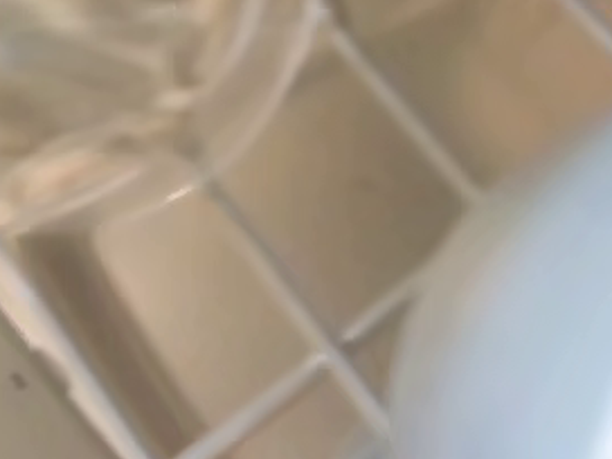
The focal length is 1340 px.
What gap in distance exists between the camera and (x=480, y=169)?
54.0 cm

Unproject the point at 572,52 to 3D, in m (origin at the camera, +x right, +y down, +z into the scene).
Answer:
(0.111, -0.074, 0.556)

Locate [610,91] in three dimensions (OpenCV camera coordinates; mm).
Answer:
(126, -58, 552)

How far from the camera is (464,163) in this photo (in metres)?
0.538

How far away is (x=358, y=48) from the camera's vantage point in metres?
0.526

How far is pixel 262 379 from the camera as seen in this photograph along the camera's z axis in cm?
48.9

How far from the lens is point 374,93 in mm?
523

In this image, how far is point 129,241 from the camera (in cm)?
50.0

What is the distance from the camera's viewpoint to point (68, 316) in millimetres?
471

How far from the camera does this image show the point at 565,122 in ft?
1.804

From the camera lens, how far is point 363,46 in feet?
1.741

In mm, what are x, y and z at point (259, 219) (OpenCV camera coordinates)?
(-17, -4, 504)
